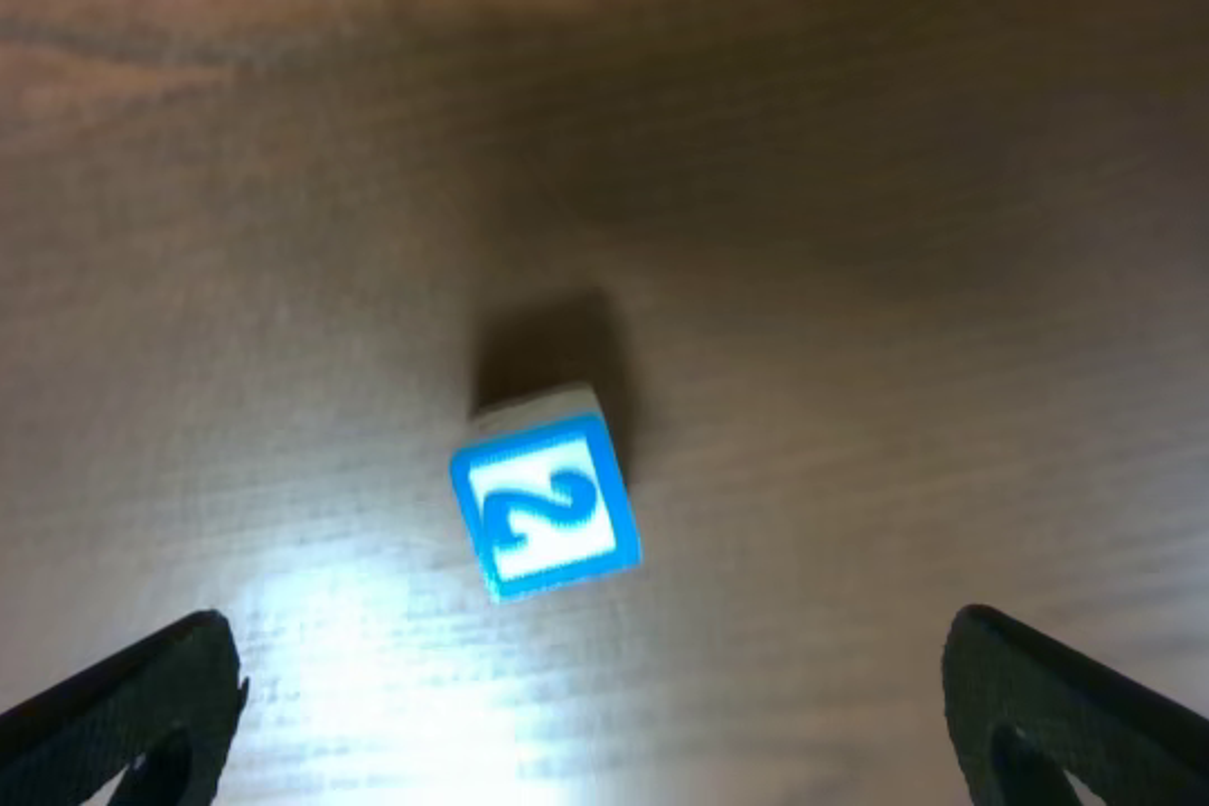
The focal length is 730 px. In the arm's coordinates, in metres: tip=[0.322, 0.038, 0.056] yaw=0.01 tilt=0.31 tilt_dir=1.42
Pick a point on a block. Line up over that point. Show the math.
Block: at (538, 484)
Going straight down, the gripper lands at: (569, 560)
Gap right in the picture ≈ -0.006 m
Gap up in the picture ≈ 0.015 m
Picture right, in the arm's axes = (cos(yaw), sin(yaw)) = (cos(0.01), sin(0.01)) = (1.000, 0.010)
Picture up, in the arm's axes = (-sin(yaw), cos(yaw)) = (-0.010, 1.000)
Move = gap right × picture right + gap up × picture up = -0.006 × (1.000, 0.010) + 0.015 × (-0.010, 1.000) = (-0.006, 0.015) m
Goal = tip + move = (0.322, 0.038) + (-0.006, 0.015) = (0.316, 0.053) m
Distance to move = √((-0.006)² + 0.015²) = 0.016 m
Lined up to begin with (within 0.02 m)? 0.016 < 0.02, so yes
